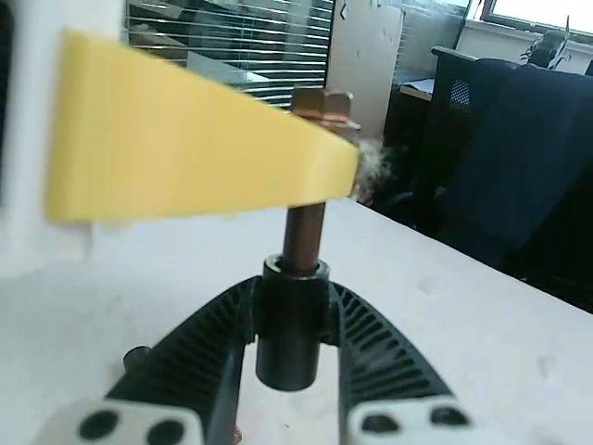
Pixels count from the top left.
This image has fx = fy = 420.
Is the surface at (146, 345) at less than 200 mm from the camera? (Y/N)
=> N
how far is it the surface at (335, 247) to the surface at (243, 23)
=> 815 mm
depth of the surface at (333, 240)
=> 439 mm
